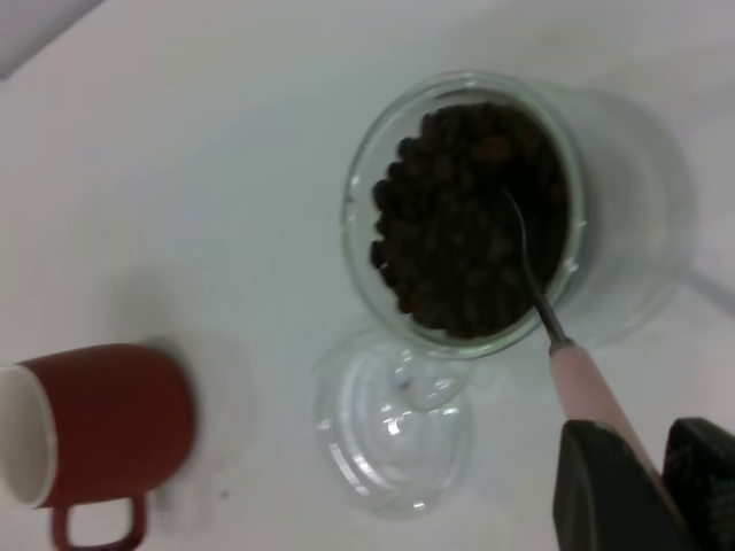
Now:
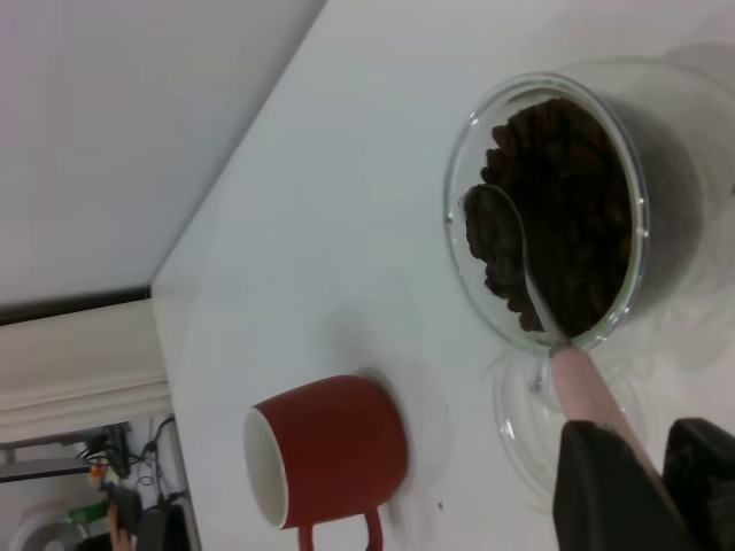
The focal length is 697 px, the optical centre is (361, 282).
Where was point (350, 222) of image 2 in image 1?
[173, 178]
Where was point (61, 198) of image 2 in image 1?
out of view
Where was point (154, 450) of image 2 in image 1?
out of view
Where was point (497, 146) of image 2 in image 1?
[420, 135]
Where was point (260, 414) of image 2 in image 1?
[29, 375]
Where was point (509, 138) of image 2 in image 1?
[433, 130]
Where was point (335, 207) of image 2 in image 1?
[156, 158]
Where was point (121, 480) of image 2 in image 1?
out of view
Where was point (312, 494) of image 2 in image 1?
[83, 472]
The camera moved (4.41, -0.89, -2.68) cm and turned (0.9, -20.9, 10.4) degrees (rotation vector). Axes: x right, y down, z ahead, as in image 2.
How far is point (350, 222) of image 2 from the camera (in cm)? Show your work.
Same point in image 1: (173, 178)
Lens distortion: small
With the camera's turn undone = (173, 178) rotated by (-0.9, 20.9, -10.4) degrees = (417, 204)
Shift in x = 417 − 350 = 67 px
Pixels from centre = 417 − 361 = 56 px
Depth = (focal length × move right − pixels from centre × move ahead) / shift = (697 × 4.41 − 56 × (-2.68)) / 67 = (3073.77 − (-150.08)) / 67 = 3223.85 / 67 = 48.1 cm
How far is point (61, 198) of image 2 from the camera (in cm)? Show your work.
Same point in image 1: out of view, so can't triangulate
Depth by eye ≈ 67.7 cm
